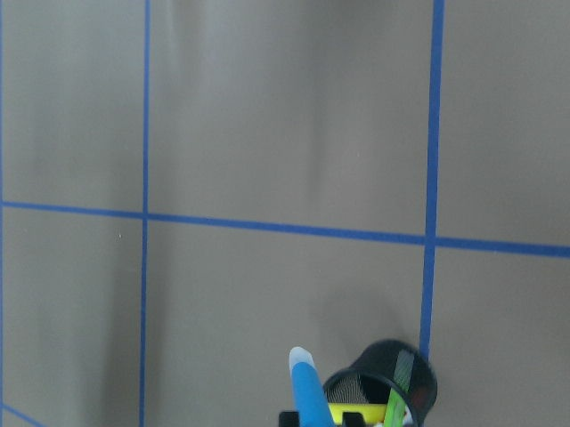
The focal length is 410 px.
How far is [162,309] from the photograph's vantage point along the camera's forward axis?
588mm

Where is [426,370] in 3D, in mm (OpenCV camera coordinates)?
(136, 153, 397)

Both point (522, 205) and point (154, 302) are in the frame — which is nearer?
point (522, 205)

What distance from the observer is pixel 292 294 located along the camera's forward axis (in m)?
0.483

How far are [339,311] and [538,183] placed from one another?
23.1 cm

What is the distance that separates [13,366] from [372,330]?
0.732 m

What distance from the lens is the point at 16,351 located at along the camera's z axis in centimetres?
78.3

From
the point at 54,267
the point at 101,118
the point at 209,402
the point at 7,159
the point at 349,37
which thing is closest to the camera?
the point at 349,37

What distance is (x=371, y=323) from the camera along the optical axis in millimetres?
437

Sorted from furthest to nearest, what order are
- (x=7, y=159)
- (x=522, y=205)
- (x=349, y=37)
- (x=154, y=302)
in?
(x=7, y=159), (x=154, y=302), (x=349, y=37), (x=522, y=205)

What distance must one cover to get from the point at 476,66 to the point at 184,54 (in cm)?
36.6

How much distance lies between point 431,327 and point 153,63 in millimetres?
496

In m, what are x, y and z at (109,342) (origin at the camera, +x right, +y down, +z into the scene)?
(-0.278, 0.207, 0.647)

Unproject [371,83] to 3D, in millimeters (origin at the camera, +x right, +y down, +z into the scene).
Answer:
(90, -135, 429)

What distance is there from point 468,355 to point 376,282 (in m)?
0.109

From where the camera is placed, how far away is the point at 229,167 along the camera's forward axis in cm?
52.4

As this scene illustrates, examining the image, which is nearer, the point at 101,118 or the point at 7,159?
the point at 101,118

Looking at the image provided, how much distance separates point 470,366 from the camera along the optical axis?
15.36 inches

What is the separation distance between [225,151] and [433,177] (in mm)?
257

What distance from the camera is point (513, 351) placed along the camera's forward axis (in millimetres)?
372

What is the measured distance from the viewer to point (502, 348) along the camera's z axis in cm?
37.6

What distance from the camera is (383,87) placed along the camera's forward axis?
0.423 m

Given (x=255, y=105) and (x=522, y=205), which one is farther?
(x=255, y=105)
